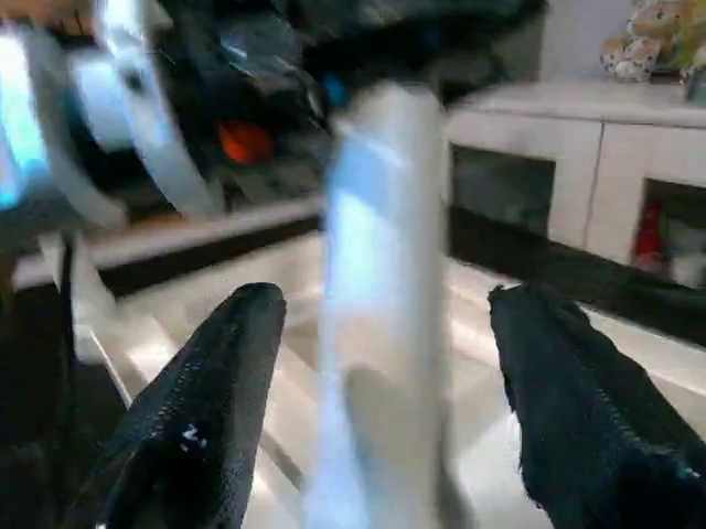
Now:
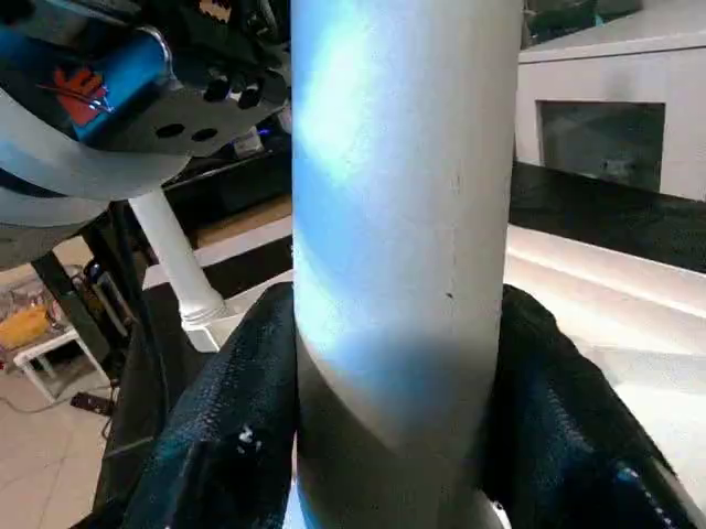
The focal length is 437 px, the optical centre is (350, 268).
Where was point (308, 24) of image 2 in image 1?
moved
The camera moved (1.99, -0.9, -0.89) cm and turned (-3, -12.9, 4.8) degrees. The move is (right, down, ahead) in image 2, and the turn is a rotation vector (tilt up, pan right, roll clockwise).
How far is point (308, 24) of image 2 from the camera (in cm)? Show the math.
Match in image 1: it moved, so can't triangulate
Estimated depth ≈ 6.9 cm
